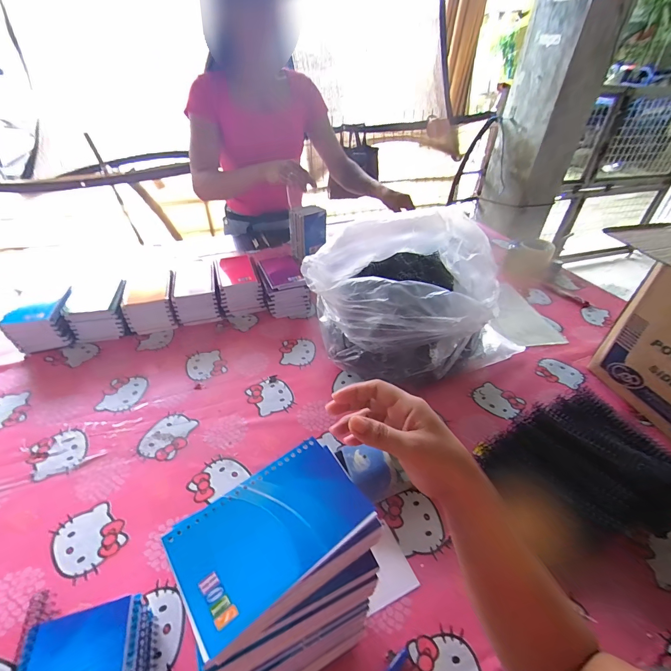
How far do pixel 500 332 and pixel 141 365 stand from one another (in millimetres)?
748

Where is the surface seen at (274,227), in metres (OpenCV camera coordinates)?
(-0.204, -0.362, 1.142)

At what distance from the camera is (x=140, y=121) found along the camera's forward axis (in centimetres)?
134.9

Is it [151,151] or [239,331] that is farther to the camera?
[151,151]

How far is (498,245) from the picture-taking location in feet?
3.987

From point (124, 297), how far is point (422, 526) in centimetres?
68.7

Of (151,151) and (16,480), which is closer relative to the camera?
(16,480)

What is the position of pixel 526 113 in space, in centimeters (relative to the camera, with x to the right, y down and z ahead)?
(107.3, -124.3, 191.2)

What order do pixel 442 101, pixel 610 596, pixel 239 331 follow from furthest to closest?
pixel 442 101, pixel 239 331, pixel 610 596

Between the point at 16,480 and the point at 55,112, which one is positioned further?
the point at 55,112

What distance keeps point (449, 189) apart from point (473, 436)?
193.1 cm

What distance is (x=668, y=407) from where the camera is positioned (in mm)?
541

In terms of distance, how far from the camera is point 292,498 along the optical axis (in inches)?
10.30

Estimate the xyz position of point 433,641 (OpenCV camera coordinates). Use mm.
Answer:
(103, 319, 356)

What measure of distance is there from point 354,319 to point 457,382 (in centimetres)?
22.8

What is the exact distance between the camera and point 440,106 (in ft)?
6.301

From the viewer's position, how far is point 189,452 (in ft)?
1.699

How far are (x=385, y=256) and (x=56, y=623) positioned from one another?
0.645 metres

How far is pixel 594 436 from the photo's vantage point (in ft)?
1.504

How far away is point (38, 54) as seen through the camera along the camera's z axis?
1180 mm

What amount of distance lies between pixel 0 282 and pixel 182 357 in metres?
0.611

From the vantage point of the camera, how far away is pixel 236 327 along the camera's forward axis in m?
0.761

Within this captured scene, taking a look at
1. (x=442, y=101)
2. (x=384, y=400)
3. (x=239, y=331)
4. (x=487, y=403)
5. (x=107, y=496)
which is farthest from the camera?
(x=442, y=101)
